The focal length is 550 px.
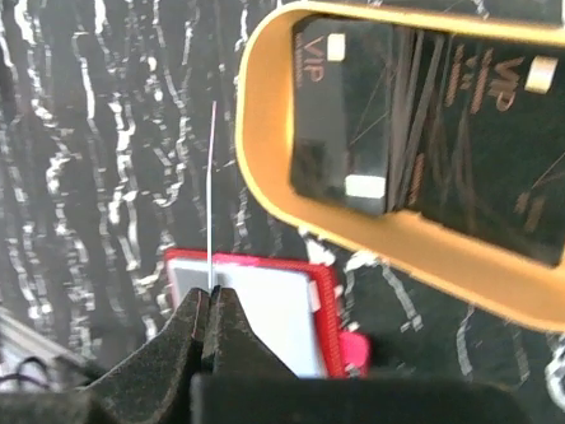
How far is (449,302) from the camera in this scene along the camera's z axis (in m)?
0.281

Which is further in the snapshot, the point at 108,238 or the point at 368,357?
the point at 108,238

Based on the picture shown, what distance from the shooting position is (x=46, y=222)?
56.6 centimetres

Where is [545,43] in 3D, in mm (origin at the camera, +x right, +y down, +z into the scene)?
(98, -63, 217)

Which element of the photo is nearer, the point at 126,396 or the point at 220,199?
the point at 126,396

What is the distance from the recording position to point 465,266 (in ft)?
0.816

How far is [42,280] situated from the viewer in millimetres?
616

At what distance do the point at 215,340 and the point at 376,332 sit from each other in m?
0.232

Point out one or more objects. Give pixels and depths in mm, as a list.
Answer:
- gold oval tray [260, 163]: 289 mm

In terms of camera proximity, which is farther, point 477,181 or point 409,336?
point 409,336

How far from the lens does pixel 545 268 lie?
23.9 centimetres

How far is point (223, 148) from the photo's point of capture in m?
0.358

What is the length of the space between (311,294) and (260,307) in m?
0.046

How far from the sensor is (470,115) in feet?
0.794

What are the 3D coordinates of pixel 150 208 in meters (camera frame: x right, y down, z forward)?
(-0.105, -0.003, 0.432)

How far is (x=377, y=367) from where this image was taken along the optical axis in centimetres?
32.2

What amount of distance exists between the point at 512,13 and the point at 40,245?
0.527 meters

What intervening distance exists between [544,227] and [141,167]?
291 mm
